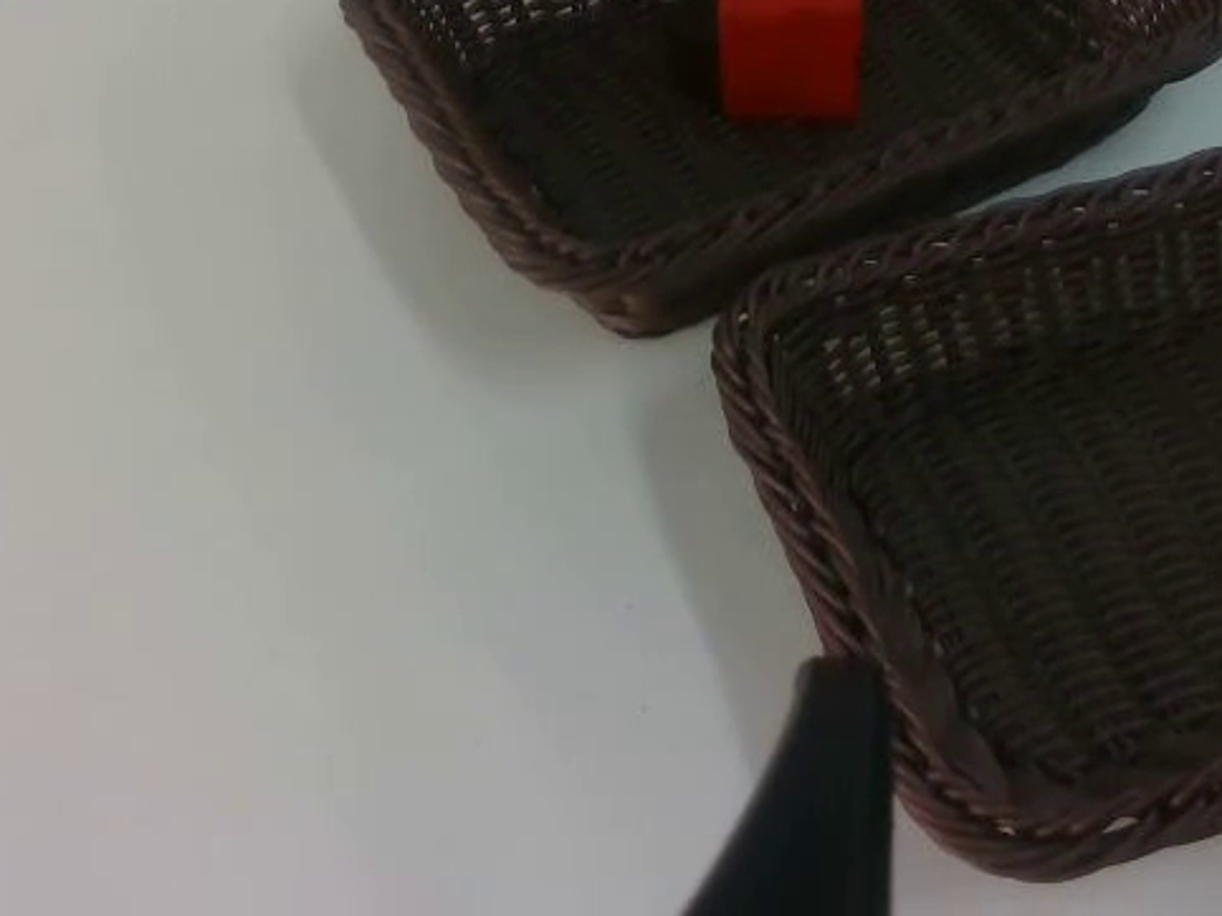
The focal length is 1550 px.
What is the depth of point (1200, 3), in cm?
55.5
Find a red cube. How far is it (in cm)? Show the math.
Position in the image: (785, 16)
Endpoints: (717, 21), (861, 21)
Size in pixels = 861 − 717 = 144 px
Actual size ≈ 4.9 cm
Distance from the camera = focal length × actual size ÷ size in pixels = 1550 × 4.9 ÷ 144 = 52.7 cm
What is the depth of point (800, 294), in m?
0.461
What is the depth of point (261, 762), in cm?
43.1
